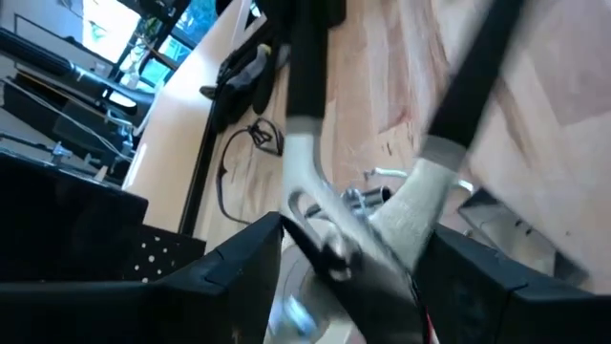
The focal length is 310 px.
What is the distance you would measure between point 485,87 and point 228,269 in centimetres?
8.2

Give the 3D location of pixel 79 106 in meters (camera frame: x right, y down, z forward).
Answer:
(-2.088, -0.625, 2.790)

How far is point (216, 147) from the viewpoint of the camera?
61.6 centimetres

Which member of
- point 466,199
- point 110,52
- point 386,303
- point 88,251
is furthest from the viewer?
point 110,52

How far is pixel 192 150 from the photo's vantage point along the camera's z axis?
693 mm

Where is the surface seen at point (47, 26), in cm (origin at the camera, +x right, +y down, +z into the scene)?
(-273.3, -155.7, 320.1)

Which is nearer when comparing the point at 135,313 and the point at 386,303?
the point at 135,313

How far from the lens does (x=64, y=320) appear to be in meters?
0.037

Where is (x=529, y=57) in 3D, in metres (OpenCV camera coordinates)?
(0.160, -0.085, 0.221)

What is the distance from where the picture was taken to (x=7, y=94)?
260.7 cm

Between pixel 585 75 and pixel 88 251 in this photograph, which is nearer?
pixel 585 75

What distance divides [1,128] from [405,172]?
12.047 ft

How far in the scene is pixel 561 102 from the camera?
19.5 centimetres

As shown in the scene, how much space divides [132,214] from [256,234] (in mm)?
268

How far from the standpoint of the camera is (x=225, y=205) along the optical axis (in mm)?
483

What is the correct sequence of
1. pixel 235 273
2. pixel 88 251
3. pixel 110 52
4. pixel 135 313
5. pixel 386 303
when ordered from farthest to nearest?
pixel 110 52 > pixel 88 251 > pixel 386 303 > pixel 235 273 > pixel 135 313

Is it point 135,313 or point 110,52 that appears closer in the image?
point 135,313

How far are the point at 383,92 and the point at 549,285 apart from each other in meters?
0.286

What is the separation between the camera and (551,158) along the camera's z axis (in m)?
0.187

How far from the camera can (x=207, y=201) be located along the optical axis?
540mm

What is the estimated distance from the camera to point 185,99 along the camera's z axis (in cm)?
98.4

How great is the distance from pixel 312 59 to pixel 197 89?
0.902 metres

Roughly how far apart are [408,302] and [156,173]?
0.894 m
